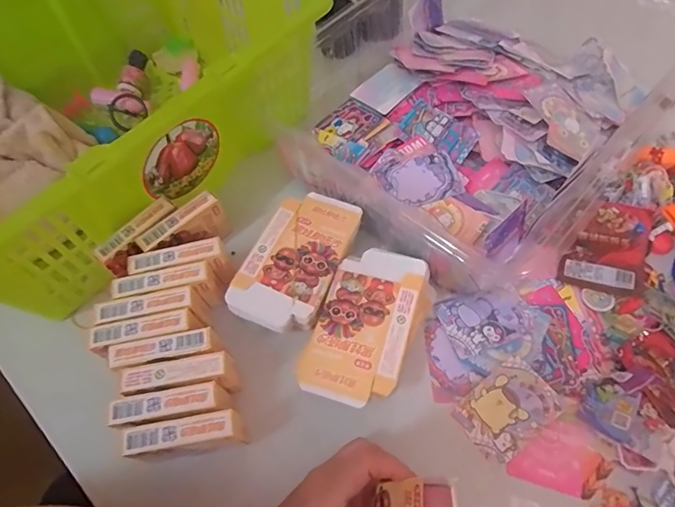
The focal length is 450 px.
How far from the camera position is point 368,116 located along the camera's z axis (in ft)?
1.782

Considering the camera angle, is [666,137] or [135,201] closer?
[135,201]

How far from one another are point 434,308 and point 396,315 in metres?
0.071

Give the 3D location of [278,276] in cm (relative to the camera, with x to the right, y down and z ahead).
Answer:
(-5.7, 2.2, 43.5)

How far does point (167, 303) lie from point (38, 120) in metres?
0.292

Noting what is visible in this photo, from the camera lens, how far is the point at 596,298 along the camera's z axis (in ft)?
1.499

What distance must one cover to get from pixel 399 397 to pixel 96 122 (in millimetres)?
532

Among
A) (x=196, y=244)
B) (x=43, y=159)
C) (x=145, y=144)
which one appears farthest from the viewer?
(x=43, y=159)

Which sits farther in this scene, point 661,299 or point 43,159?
point 43,159

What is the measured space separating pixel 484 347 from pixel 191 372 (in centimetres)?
27.3

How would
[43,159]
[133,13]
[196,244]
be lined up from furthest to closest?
[133,13], [43,159], [196,244]

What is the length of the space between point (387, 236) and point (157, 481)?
1.043ft

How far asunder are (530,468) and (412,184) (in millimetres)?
294

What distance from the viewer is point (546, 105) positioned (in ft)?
1.737

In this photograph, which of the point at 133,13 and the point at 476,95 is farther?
the point at 133,13

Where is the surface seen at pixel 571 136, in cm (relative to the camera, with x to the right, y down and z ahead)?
(26.7, -13.3, 51.5)

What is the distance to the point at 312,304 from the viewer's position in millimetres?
426

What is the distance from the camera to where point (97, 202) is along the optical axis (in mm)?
393

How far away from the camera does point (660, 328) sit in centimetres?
43.9

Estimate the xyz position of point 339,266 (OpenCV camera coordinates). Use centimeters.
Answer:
(0.2, 1.3, 44.7)

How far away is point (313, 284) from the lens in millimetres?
433

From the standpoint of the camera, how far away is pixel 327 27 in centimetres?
50.6

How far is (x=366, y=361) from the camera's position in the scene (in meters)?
0.403
